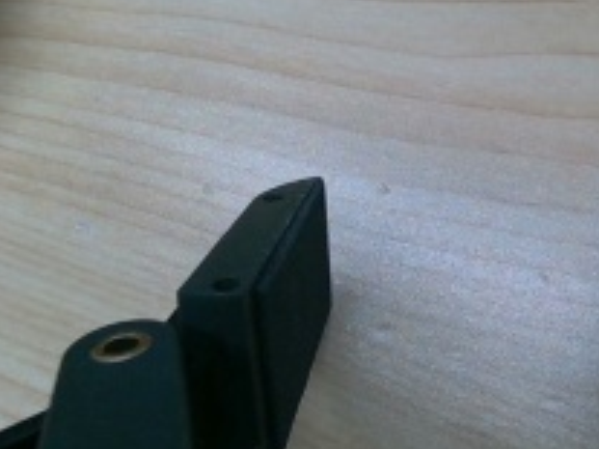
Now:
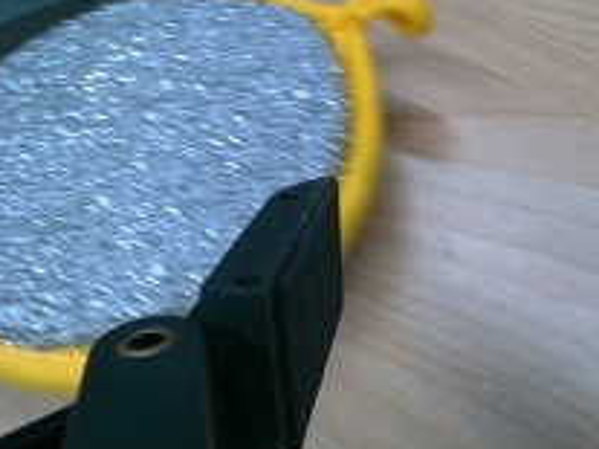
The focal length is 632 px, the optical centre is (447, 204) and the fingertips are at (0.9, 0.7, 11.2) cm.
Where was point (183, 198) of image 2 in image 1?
out of view
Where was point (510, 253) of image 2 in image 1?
[147, 58]
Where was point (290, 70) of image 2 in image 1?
out of view
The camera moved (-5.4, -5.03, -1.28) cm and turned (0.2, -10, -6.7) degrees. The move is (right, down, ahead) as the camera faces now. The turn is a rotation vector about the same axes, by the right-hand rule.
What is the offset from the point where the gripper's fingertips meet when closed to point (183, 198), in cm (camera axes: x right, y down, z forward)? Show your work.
Match in image 1: out of view, so can't triangulate
Depth by eye ≈ 13.9 cm
Right of the camera = (x − centre x) × depth ÷ focal length = (183 − 447) × 13.9 ÷ 632 = -5.8 cm
Down from the camera = (y − centre y) × depth ÷ focal length = (198 − 204) × 13.9 ÷ 632 = -0.1 cm
From the fingertips = (right, down, depth) − fingertips = (-5.8, -0.1, 13.9) − (0.9, 0.7, 11.2) = (-6.7, -0.8, 2.7) cm
Between the fingers? no
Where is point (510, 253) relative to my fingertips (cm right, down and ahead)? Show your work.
Match in image 1: (147, 58)
Lens distortion: small
With the camera's turn undone = (147, 58) rotated by (-0.2, 10, 6.7) degrees = (290, 43)
Disparity in x = 290 − 510 = -220 px
Pixels from centre = 290 − 447 = -157 px
Depth = (focal length × move right − pixels from centre × move ahead) ÷ disparity = (632 × (-5.4) − (-157) × (-1.28)) ÷ (-220) = (-3412.8 − 200.96) ÷ (-220) = -3613.76 ÷ (-220) = 16.4 cm
Right of the camera = (x − centre x) × depth ÷ focal length = (510 − 447) × 16.4 ÷ 632 = 1.6 cm
Down from the camera = (y − centre y) × depth ÷ focal length = (253 − 204) × 16.4 ÷ 632 = 1.3 cm
From the fingertips = (right, down, depth) − fingertips = (1.6, 1.3, 16.4) − (0.9, 0.7, 11.2) = (0.7, 0.6, 5.2) cm
Between the fingers? no
